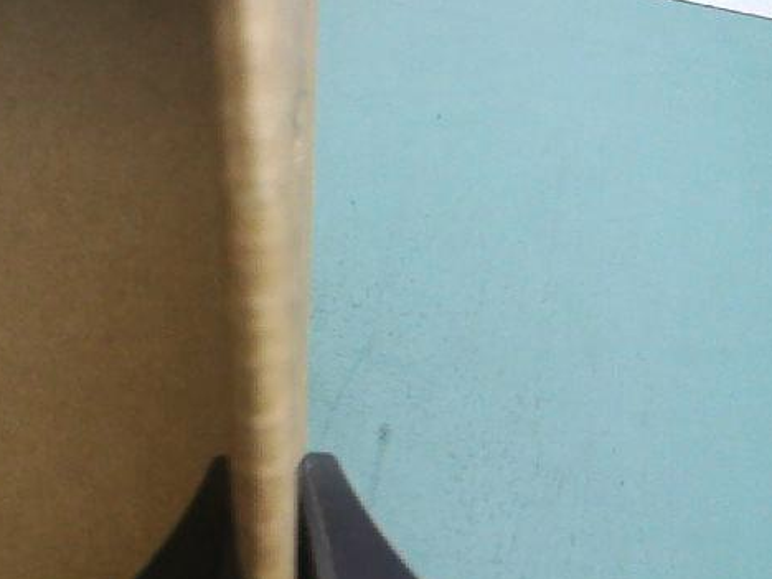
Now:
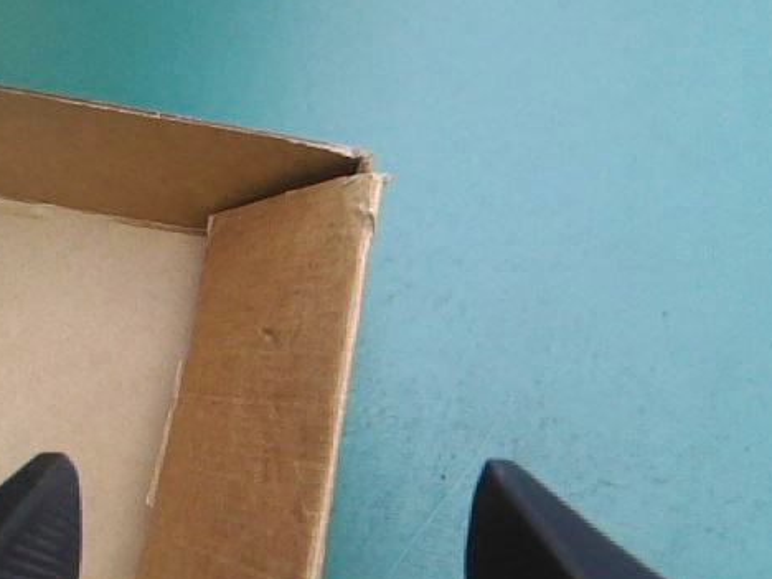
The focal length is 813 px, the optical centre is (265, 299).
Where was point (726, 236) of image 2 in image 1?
[390, 151]
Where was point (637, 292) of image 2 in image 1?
[335, 189]
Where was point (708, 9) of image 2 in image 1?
[370, 14]
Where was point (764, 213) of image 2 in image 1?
[413, 135]
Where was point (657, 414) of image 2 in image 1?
[353, 264]
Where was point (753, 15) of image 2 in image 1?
[399, 17]
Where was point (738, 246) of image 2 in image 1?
[398, 156]
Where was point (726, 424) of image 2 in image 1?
[398, 267]
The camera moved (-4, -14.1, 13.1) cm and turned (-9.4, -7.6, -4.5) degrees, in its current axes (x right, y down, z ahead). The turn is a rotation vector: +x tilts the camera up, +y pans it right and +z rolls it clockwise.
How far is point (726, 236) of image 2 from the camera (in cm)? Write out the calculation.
Same point in image 1: (390, 151)
Lens distortion: small
With the camera's turn undone = (390, 151) rotated by (9.4, 7.6, 4.5) degrees = (530, 16)
Disparity in y = 16 - 236 = -220 px
Pixels from centre = 16 - 299 = -283 px
Depth = (focal length * move down - pixels from centre * move ahead) / disparity = (813 * (-14.1) - (-283) * 13.1) / (-220) = (-11463.3 - (-3707.3)) / (-220) = -7756 / (-220) = 35.3 cm
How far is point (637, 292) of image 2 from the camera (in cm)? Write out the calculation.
Same point in image 1: (335, 189)
Lens distortion: small
With the camera's turn undone = (335, 189) rotated by (9.4, 7.6, 4.5) degrees = (465, 55)
Disparity in y = 55 - 292 = -237 px
Pixels from centre = 55 - 299 = -244 px
Depth = (focal length * move down - pixels from centre * move ahead) / disparity = (813 * (-14.1) - (-244) * 13.1) / (-237) = (-11463.3 - (-3196.4)) / (-237) = -8266.9 / (-237) = 34.9 cm
